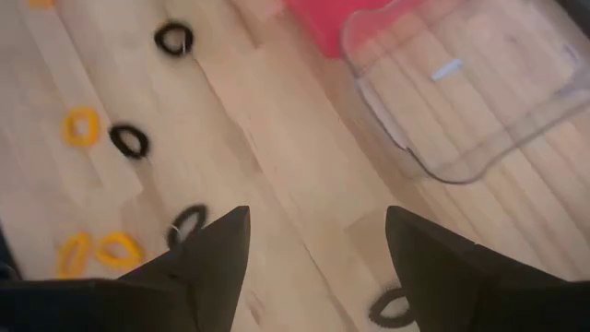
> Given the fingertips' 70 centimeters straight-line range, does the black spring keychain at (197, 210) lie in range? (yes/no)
yes
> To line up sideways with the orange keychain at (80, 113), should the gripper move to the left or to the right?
left
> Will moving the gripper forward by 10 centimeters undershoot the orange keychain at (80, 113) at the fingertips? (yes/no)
yes
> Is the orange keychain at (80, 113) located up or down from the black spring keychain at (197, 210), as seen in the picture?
up
